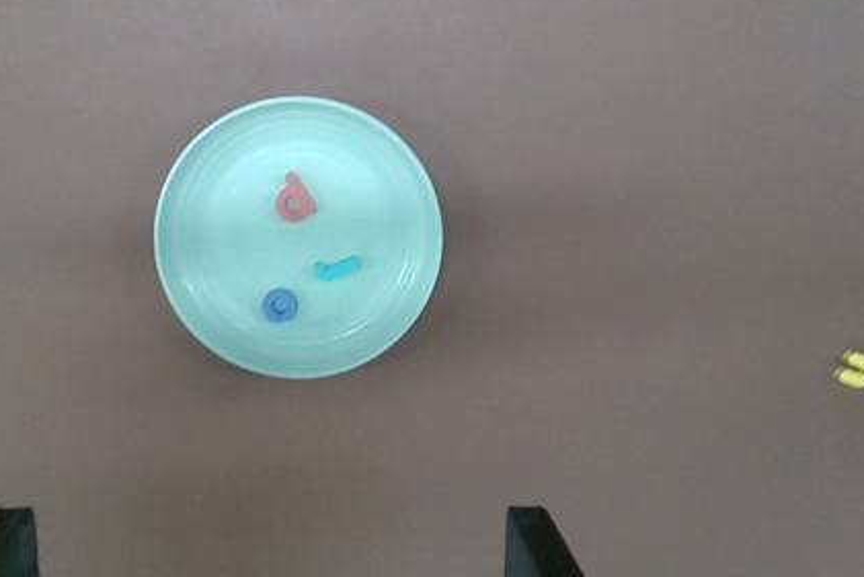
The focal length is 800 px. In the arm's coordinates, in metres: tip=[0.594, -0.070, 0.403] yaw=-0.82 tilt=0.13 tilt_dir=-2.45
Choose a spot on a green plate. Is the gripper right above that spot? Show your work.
Green plate: pixel (298, 220)
Going straight down, the gripper lands at: (314, 189)
Error right in the picture ~ -0.011 m
Error up in the picture ~ -0.022 m
Picture right, in the arm's axes = (cos(yaw), sin(yaw)) = (cos(-0.82), sin(-0.82)) = (0.682, -0.731)
Picture up, in the arm's axes = (-sin(yaw), cos(yaw)) = (0.731, 0.682)
Move = error right * picture right + error up * picture up = -0.011 * (0.682, -0.731) + (-0.022) * (0.731, 0.682) = (-0.024, -0.007) m
Goal = tip + move = (0.594, -0.070) + (-0.024, -0.007) = (0.570, -0.077) m
Distance to move = sqrt((-0.024)**2 + (-0.007)**2) = 0.025 m
Lined up (within 0.02 m)? 0.025 >= 0.02, so no
